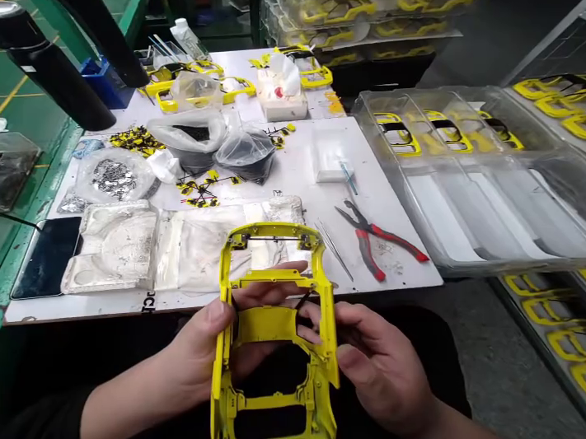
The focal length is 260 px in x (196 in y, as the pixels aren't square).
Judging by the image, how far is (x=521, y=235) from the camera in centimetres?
63.0

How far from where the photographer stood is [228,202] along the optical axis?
1.436ft

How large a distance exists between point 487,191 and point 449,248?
0.749ft

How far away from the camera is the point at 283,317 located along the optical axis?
27.3 centimetres

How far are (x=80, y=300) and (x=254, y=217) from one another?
29.4 centimetres

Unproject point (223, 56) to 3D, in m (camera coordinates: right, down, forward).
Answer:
(-0.695, -2.171, 2.337)

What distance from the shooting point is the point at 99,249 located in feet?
1.097

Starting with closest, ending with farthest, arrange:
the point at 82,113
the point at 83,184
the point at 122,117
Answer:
1. the point at 83,184
2. the point at 82,113
3. the point at 122,117

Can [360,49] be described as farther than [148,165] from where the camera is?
Yes

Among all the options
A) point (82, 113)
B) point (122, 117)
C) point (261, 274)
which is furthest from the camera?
point (122, 117)

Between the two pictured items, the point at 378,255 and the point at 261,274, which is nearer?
the point at 261,274

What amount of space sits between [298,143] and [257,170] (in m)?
0.137

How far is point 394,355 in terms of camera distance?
0.256m

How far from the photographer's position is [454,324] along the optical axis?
1139 millimetres

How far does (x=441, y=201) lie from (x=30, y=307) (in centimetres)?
81.4

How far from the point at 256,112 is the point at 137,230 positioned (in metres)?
0.494

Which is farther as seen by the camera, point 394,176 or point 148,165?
point 394,176

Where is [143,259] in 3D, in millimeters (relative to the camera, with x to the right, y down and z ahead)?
(-210, 74, 346)

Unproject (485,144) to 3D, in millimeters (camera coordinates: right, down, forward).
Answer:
(491, -260, 719)

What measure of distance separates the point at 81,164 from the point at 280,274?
0.457 m

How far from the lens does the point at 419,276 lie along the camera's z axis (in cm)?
41.3

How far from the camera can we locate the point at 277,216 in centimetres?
42.0

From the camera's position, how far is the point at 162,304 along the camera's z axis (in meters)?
0.355
